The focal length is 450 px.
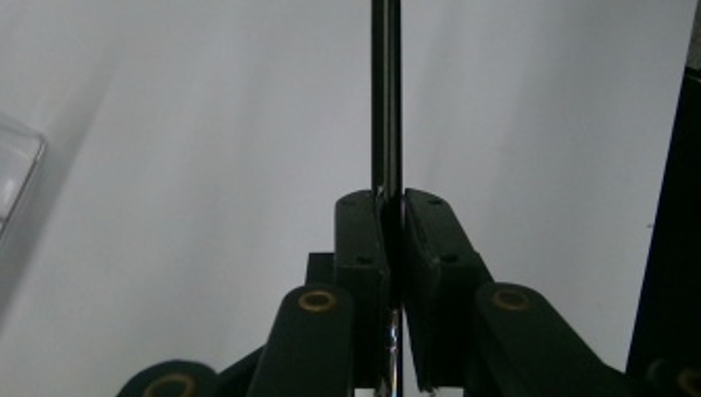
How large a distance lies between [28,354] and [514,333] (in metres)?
0.208

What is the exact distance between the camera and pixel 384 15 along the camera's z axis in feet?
0.300

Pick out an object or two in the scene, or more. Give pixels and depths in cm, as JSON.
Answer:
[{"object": "rod", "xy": [384, 67], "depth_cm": 9.2}]

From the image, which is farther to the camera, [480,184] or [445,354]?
[480,184]

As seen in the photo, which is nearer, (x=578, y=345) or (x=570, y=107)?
(x=578, y=345)

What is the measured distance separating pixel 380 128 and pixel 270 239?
117 mm

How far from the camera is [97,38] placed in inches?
8.63

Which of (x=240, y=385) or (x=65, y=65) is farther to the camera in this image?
(x=65, y=65)

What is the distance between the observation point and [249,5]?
22.4 centimetres

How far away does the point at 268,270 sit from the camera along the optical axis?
0.641 feet

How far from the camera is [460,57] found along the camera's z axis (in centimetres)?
21.7

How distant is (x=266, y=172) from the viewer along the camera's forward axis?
8.07 inches

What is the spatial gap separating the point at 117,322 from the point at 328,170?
0.112 metres

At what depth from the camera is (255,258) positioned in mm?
197

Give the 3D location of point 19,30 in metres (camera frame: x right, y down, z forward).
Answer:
(-0.165, -0.084, 0.220)

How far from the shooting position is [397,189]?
97 millimetres

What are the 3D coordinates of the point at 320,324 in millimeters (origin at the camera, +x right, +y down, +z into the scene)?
(-4, 18, 66)

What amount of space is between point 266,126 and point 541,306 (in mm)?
164
